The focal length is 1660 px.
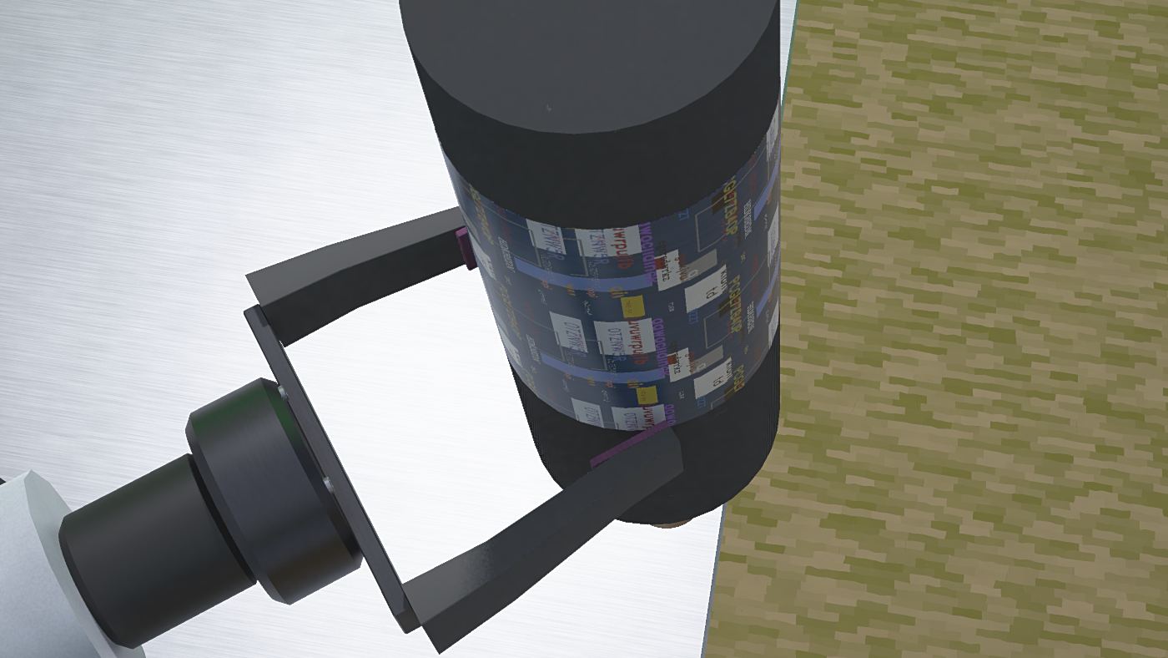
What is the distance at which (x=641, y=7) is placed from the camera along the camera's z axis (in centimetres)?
37.6

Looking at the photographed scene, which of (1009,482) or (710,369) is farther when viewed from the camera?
(1009,482)

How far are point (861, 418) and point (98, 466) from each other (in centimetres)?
112.2

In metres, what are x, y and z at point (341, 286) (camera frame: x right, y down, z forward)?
(-0.077, -0.013, 0.527)

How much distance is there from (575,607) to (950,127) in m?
1.360

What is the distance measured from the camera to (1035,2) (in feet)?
6.969

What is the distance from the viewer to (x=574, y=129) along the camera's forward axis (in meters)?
0.362

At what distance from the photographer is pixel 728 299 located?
448 millimetres

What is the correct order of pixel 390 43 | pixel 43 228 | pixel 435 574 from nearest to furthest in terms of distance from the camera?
pixel 435 574
pixel 43 228
pixel 390 43

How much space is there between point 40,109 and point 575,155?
2.179 ft

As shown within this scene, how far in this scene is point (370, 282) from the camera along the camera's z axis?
0.532m

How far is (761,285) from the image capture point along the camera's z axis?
46.3cm

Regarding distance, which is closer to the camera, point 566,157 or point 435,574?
point 566,157

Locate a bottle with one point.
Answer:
[622, 220]

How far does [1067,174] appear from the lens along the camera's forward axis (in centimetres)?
198.3

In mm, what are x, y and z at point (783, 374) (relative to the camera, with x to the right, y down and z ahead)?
(221, 50, 1841)

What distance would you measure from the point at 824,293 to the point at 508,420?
1.099 meters

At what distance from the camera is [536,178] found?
381 mm
